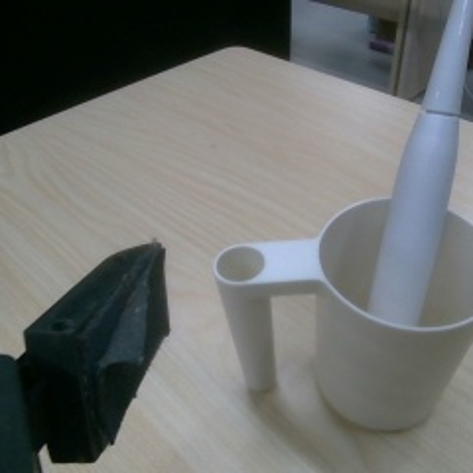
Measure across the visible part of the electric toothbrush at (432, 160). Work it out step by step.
True span ~ 2.1 cm
Endpoints: (403, 154), (454, 166)
Span in the image = sqrt((454 - 403)**2 + (166 - 154)**2) = 52 px
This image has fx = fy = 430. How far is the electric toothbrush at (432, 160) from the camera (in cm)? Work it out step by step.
Depth = focal length * true span / span in the image = 430 * 2.1 / 52 = 17.4 cm
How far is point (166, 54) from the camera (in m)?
1.13
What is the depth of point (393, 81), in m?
1.72
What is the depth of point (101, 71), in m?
1.00
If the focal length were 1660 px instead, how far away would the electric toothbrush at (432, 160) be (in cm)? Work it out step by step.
Depth = focal length * true span / span in the image = 1660 * 2.1 / 52 = 67.0 cm
